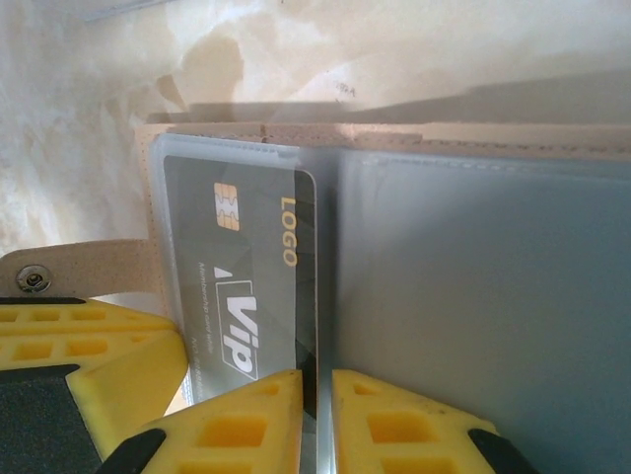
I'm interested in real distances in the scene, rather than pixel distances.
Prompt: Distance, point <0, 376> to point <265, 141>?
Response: They're about 81 millimetres apart.

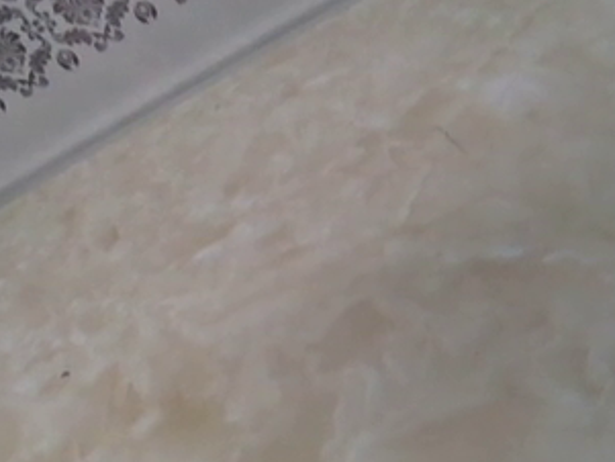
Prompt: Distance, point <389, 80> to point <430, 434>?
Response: They're about 202 millimetres apart.

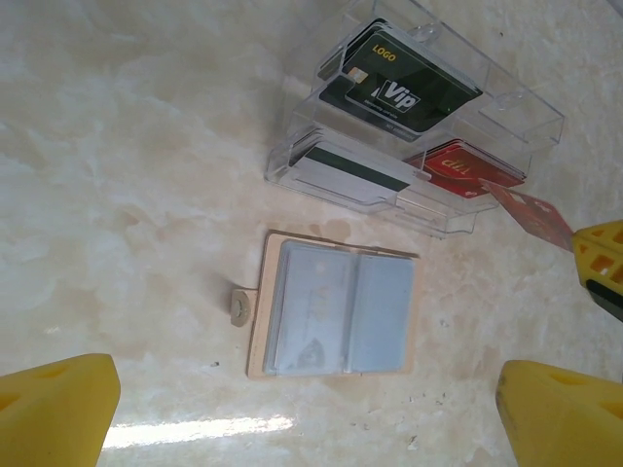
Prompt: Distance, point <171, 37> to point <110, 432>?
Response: They're about 244 millimetres apart.

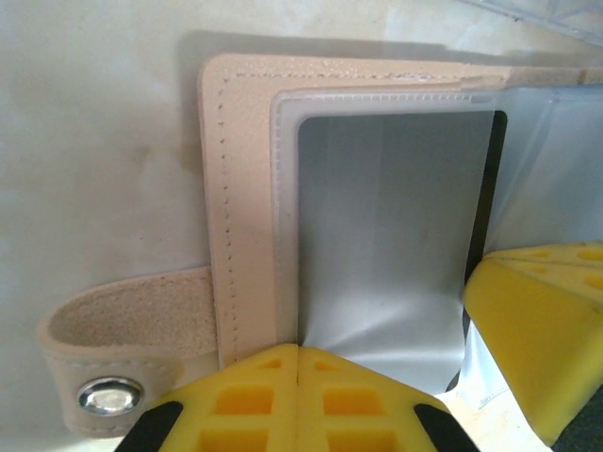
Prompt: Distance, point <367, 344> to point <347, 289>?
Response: They're about 20 millimetres apart.

